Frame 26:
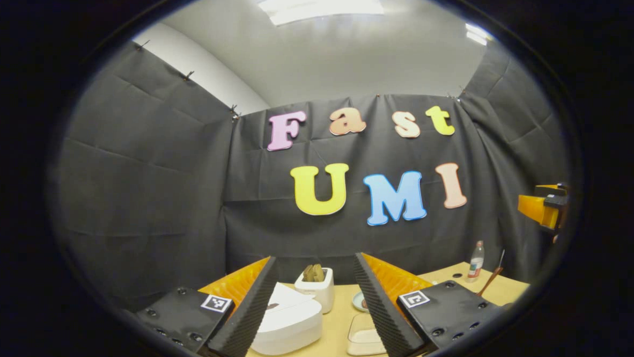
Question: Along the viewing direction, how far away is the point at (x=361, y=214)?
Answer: 91.6 centimetres

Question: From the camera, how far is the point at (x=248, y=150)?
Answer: 125.0 centimetres

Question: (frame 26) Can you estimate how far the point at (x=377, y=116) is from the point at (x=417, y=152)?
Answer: 40.3 centimetres

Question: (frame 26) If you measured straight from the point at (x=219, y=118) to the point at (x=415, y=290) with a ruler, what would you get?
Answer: 159.6 centimetres

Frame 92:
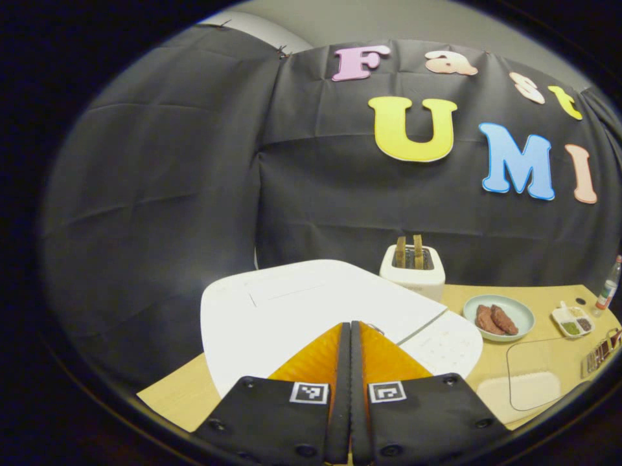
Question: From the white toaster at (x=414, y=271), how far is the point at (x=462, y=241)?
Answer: 39.9 centimetres

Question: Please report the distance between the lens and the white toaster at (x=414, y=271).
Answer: 36.4 centimetres

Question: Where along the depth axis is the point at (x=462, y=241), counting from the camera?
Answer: 58.6 centimetres

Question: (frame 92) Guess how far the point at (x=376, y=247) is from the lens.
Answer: 74.0 centimetres

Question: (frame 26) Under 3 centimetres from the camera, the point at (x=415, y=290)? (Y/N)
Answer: N

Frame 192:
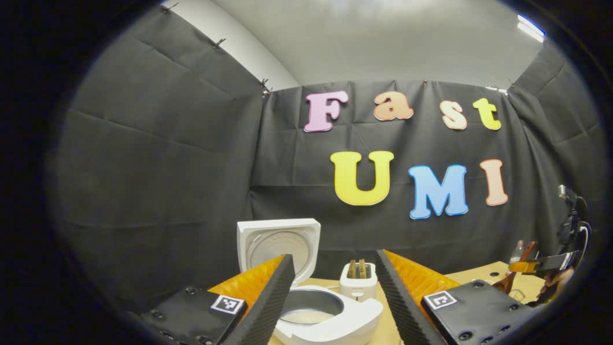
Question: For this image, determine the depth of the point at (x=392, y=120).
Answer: 99.5 centimetres

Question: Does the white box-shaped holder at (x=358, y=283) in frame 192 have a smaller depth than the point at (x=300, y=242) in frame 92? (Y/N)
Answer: Y

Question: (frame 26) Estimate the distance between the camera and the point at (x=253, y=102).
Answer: 273.2 centimetres

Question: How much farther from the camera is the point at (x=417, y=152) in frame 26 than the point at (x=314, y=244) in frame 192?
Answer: 39.1 centimetres

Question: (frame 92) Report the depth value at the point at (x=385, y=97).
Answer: 63.1 centimetres

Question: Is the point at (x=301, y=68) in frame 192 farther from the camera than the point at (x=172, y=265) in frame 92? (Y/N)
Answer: Y

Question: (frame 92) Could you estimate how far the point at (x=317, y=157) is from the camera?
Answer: 80.6 centimetres

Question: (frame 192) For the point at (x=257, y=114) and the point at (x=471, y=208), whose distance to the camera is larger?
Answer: the point at (x=257, y=114)

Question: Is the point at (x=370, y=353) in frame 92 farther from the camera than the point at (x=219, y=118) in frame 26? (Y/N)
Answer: N

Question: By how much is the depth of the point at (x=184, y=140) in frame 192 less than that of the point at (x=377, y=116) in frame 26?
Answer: 33.7 centimetres

